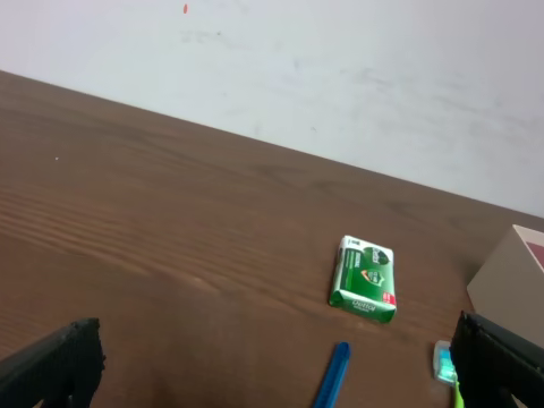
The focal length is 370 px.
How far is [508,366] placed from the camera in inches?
2.68

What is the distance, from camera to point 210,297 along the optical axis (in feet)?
1.04

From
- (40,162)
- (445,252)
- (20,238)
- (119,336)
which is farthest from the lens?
(445,252)

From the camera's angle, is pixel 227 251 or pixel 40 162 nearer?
pixel 227 251

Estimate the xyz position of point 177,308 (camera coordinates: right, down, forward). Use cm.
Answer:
(-7.7, 8.5, 29.8)

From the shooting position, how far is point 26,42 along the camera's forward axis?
1.906 ft

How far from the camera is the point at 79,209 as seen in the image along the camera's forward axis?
1.214 ft

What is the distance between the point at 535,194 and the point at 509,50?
0.25m

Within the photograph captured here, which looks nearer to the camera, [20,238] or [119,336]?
[119,336]

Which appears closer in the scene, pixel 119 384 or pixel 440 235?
pixel 119 384

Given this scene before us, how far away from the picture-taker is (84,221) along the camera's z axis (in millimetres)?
357

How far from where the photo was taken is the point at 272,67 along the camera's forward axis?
1.829 ft

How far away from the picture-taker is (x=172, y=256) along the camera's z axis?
0.35 metres

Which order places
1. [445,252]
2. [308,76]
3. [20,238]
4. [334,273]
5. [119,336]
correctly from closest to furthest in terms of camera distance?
[119,336] → [20,238] → [334,273] → [445,252] → [308,76]

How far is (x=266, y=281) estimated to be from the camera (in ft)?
1.14

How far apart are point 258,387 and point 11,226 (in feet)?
0.85

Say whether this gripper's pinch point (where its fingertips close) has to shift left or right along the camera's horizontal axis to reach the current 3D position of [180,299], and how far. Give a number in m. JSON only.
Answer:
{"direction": "left", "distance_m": 0.075}

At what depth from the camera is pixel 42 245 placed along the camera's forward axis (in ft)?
1.04

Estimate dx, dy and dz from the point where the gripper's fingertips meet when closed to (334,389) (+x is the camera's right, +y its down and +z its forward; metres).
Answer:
(0.047, 0.100, 0.170)

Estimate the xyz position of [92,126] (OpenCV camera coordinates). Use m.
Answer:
(-0.257, -0.111, 0.524)

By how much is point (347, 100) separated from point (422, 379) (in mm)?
407

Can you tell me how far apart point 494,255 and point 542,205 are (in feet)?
1.12

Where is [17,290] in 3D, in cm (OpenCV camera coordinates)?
(-19.3, 6.6, 27.6)

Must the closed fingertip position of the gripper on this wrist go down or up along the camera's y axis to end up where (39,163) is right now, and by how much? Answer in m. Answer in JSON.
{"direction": "up", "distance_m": 0.080}

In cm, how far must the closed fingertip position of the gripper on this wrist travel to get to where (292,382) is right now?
19.9

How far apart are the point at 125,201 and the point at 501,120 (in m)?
0.55

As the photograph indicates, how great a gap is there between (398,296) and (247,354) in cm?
17.8
